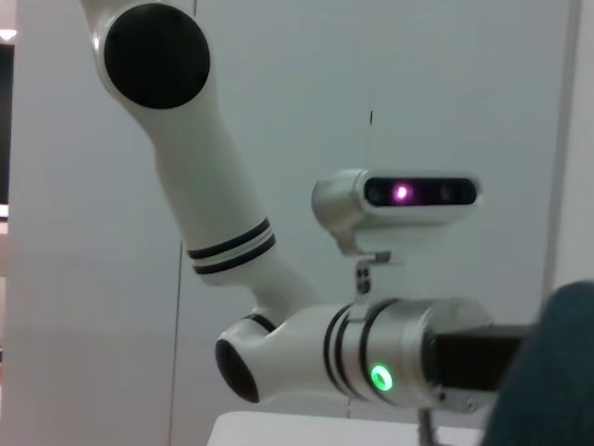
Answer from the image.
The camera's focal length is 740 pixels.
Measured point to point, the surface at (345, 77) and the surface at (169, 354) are 0.64m apart.
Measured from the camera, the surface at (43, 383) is 1.52m away.
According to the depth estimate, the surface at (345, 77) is 1.20m from the camera.
